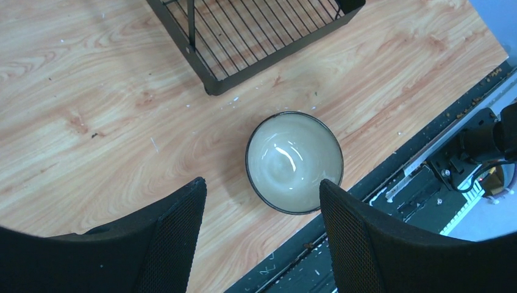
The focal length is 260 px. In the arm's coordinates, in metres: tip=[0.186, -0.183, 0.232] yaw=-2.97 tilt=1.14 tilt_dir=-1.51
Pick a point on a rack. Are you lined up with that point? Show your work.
Rack: at (234, 36)
Going straight down, the gripper lands at: (223, 201)
Gap right in the picture ≈ 0.001 m
Gap up in the picture ≈ 0.254 m
Picture right, in the arm's axes = (cos(yaw), sin(yaw)) = (cos(-2.97), sin(-2.97)) = (-0.985, -0.171)
Picture up, in the arm's axes = (-sin(yaw), cos(yaw)) = (0.171, -0.985)
Move = gap right * picture right + gap up * picture up = 0.001 * (-0.985, -0.171) + 0.254 * (0.171, -0.985) = (0.042, -0.250) m
New position = tip + move = (0.186, -0.183) + (0.042, -0.250) = (0.228, -0.433) m
Length of the move = sqrt(0.042^2 + (-0.250)^2) = 0.254 m
Lined up (within 0.02 m)? 0.254 >= 0.02, so no
